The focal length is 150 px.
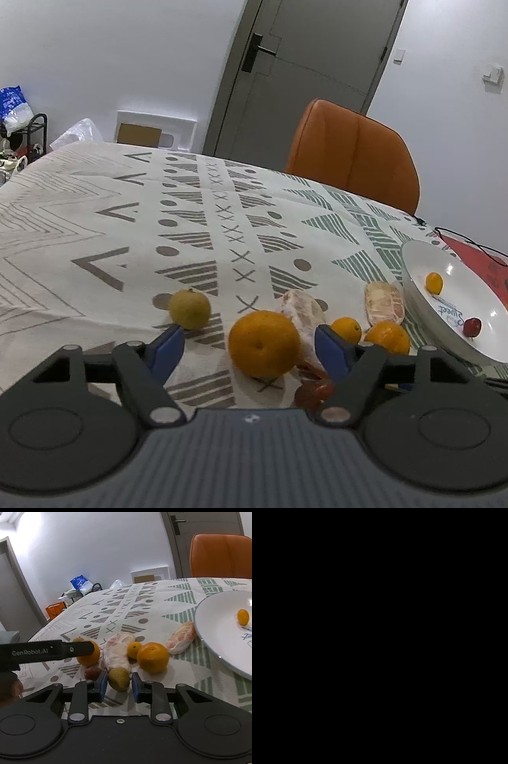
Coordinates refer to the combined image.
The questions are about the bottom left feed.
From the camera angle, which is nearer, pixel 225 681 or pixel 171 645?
pixel 225 681

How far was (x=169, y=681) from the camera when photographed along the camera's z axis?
0.530 feet

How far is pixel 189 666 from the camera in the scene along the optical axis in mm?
169

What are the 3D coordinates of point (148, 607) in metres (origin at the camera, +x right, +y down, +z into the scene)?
(0.049, -0.067, 0.317)

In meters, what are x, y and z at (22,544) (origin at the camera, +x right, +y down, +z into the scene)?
(-1.849, -1.700, 1.742)

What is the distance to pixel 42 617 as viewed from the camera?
246.7cm

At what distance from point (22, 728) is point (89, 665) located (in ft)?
0.58

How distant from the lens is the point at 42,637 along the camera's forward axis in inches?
14.40

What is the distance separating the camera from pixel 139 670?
0.19 metres

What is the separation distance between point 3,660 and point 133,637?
192mm

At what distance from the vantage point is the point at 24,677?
24.1 cm

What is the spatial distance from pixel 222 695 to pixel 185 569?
1613 millimetres

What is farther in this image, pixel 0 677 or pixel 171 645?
pixel 171 645

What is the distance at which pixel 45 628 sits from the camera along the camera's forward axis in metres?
0.43

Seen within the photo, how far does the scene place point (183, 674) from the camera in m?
0.16

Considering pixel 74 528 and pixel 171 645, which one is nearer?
pixel 171 645

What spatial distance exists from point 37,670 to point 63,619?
22.9 centimetres
